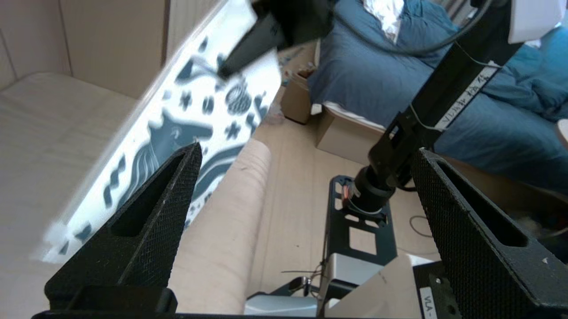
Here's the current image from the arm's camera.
What's the range from the camera to the printed bag at (186, 115)?
A) 131 centimetres B) 23 centimetres C) 41 centimetres D) 73 centimetres
B

In this picture, how far from the camera is pixel (17, 245)?
A) 25 centimetres B) 7 centimetres C) 13 centimetres
A

whether pixel (274, 127) is farther from the viewer than pixel (87, 127)
A) Yes B) No
A

Calculate the distance from the printed bag at (186, 115) to pixel (349, 301).
A) 29 centimetres B) 7 centimetres C) 14 centimetres D) 3 centimetres
A

Of the two, pixel (369, 87) and pixel (461, 164), which is closest to the camera?
A) pixel (461, 164) B) pixel (369, 87)
B

What depth would a depth sensor at the camera report for pixel (510, 108)?
A) 304 centimetres B) 161 centimetres
B

